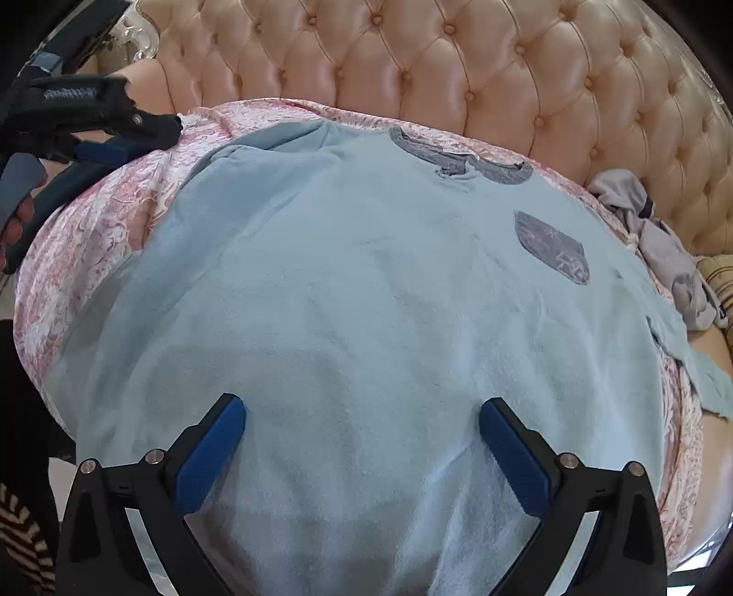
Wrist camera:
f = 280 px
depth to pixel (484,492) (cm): 9.0
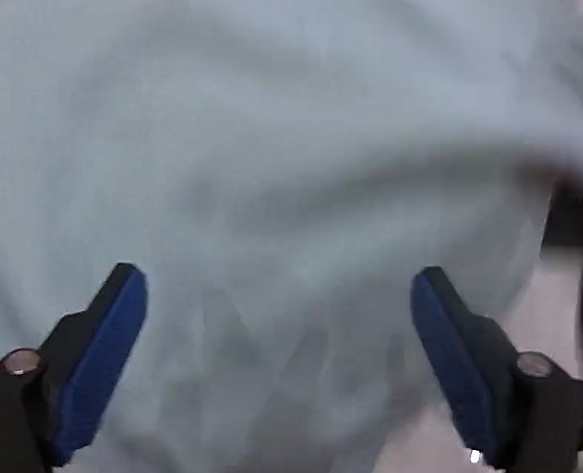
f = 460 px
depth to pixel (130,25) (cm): 20.2
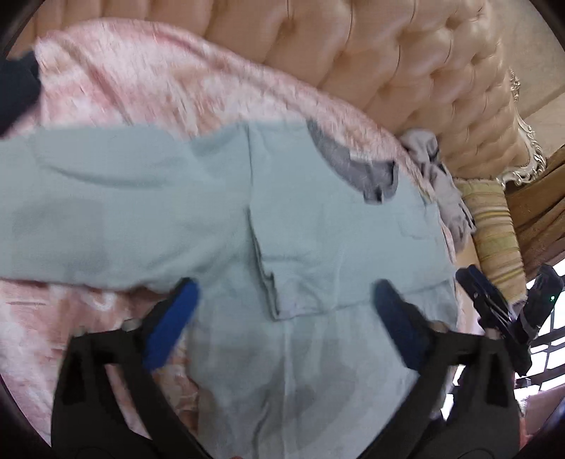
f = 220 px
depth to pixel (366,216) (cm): 21.4
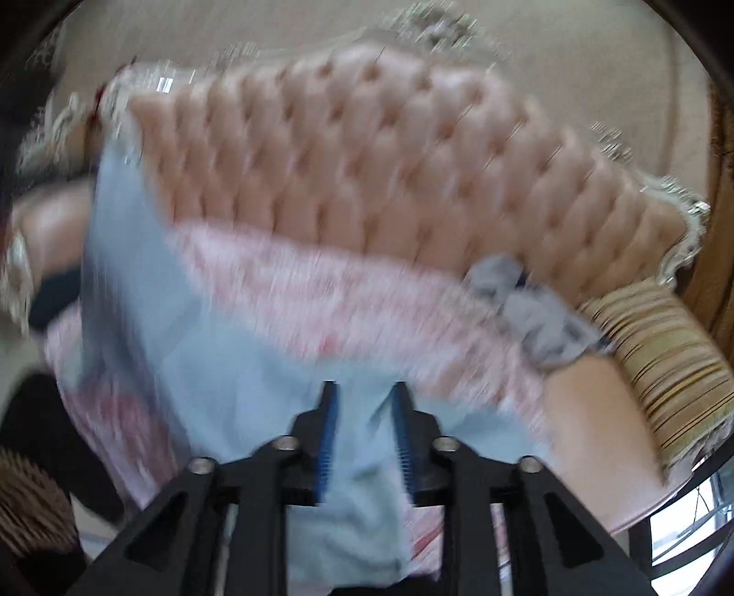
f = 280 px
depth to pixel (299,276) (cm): 56.1
